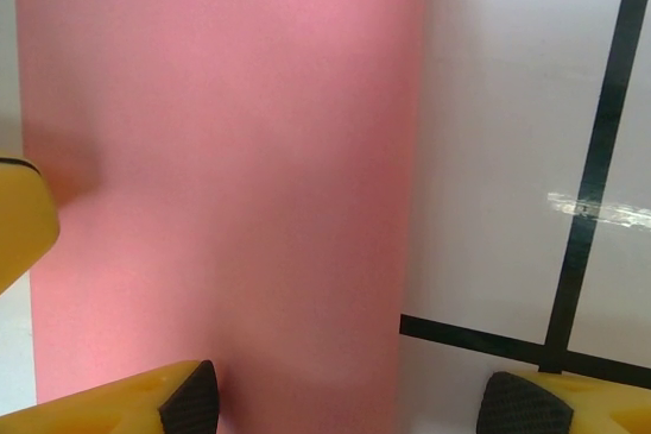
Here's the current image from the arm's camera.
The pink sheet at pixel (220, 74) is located 6.4 cm from the end effector's fingertips.
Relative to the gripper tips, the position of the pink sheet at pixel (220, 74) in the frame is higher.
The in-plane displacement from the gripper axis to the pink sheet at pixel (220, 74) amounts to 2.5 cm to the left and 5.7 cm up.
